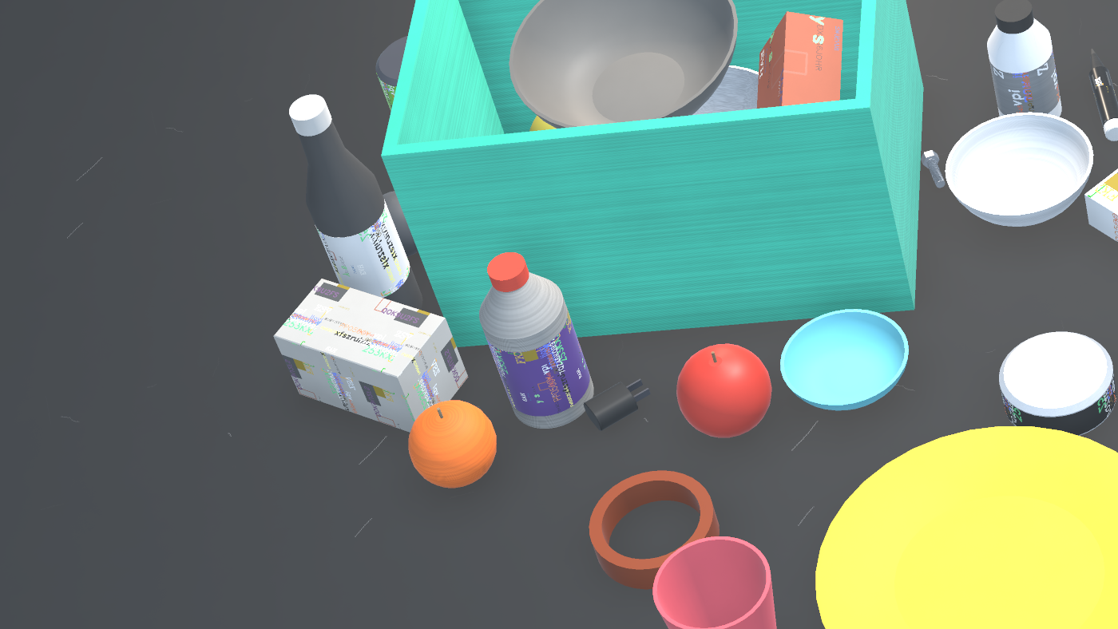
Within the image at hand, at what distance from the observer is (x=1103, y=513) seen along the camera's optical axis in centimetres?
209.2

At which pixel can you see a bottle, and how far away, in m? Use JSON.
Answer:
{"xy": [350, 211], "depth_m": 2.315}

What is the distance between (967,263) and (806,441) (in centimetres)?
21.3

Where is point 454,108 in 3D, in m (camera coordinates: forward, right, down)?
(2.397, -0.086, -0.171)

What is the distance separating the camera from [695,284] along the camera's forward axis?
2294 millimetres

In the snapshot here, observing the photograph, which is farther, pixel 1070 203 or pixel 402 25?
pixel 402 25

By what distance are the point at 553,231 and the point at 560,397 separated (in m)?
0.131

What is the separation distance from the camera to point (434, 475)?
7.349 ft

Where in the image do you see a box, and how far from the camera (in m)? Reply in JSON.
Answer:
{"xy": [370, 354], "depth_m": 2.294}

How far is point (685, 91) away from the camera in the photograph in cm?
231.0

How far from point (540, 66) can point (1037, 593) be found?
1.968 ft

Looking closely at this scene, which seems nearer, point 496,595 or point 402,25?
point 496,595

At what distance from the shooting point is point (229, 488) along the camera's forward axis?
7.649ft

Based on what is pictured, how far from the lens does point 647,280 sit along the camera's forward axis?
229.7cm

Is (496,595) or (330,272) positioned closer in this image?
(496,595)

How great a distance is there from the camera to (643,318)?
233.0cm

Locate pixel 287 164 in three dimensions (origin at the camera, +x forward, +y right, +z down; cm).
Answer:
(259.3, -24.4, -13.4)

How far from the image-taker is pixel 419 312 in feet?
7.591

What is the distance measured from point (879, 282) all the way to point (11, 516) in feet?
2.406
